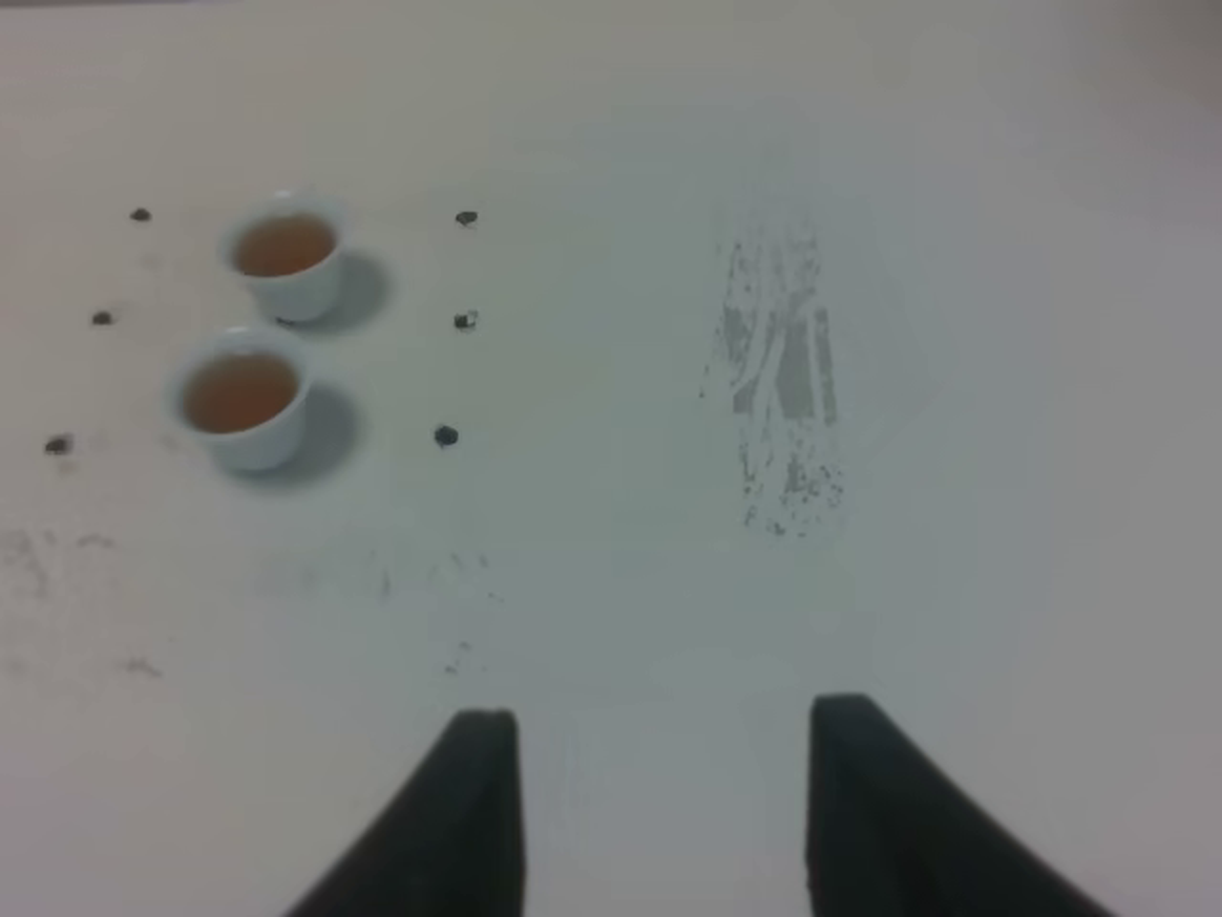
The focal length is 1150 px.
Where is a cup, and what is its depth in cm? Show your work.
Location: (239, 390)
Opposite edges: (201, 345), (299, 444)
Size in pixels = sqrt((299 - 201)^2 + (444 - 345)^2) = 139 px
Physical size: about 5.4 cm
Depth = focal length * physical size / size in pixels = 1150 * 5.4 / 139 = 44.7 cm
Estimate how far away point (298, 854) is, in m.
0.37
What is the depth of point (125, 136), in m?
0.62
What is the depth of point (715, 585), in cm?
43.1
